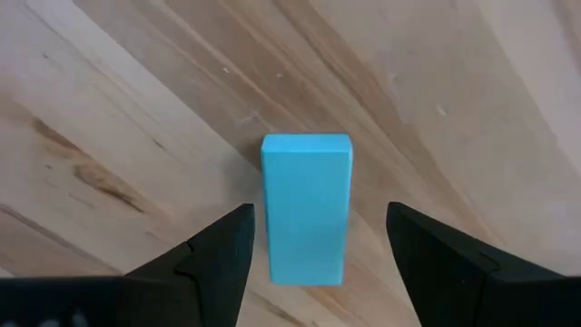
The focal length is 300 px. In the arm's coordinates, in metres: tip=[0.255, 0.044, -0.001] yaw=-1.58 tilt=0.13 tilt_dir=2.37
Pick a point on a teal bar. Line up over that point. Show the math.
Teal bar: at (305, 208)
Spot straight below the gripper: (324, 214)
Offset right in the image: about -0.007 m
Offset up in the image: about 0.006 m
Image right, in the arm's axes = (cos(yaw), sin(yaw)) = (cos(-1.58), sin(-1.58)) = (-0.009, -1.000)
Image up, in the arm's axes = (-sin(yaw), cos(yaw)) = (1.000, -0.009)
Move = offset right * image right + offset up * image up = -0.007 * (-0.009, -1.000) + 0.006 * (1.000, -0.009) = (0.006, 0.007) m
Goal = tip + move = (0.255, 0.044) + (0.006, 0.007) = (0.261, 0.051) m
Length of the move = sqrt(0.006^2 + 0.007^2) = 0.009 m
Lined up to begin with (within 0.02 m)? 0.009 < 0.02, so yes
